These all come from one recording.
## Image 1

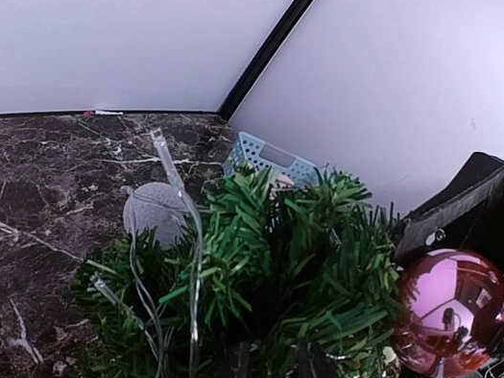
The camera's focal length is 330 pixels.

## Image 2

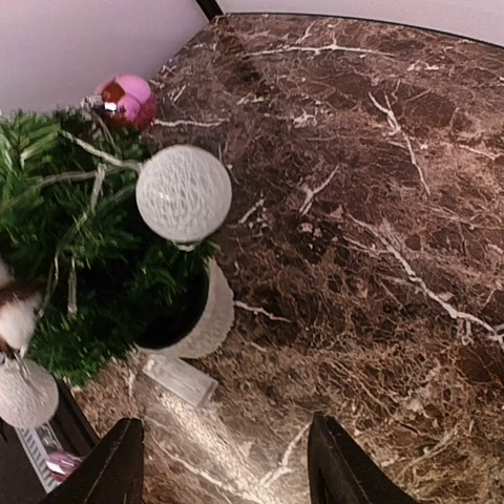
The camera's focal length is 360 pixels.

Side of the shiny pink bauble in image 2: left.
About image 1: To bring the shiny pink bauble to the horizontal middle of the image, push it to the left.
